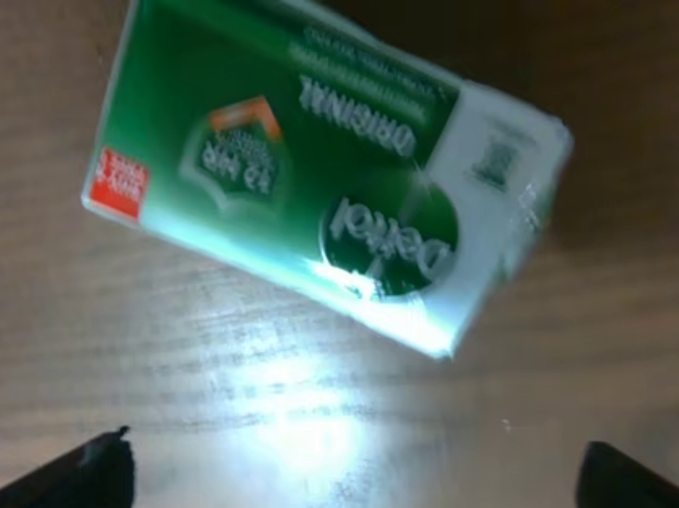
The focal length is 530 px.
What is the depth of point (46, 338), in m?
0.146
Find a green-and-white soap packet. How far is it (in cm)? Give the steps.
Position in the image: (324, 169)
Edge pixels: (115, 69), (530, 246)
Span in the image = √((530 - 115)² + (246 - 69)²) = 451 px
Real span ≈ 8.7 cm
Depth = focal length · real span / span in the image = 530 · 8.7 / 451 = 10.2 cm
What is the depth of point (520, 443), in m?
0.157
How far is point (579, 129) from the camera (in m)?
0.126
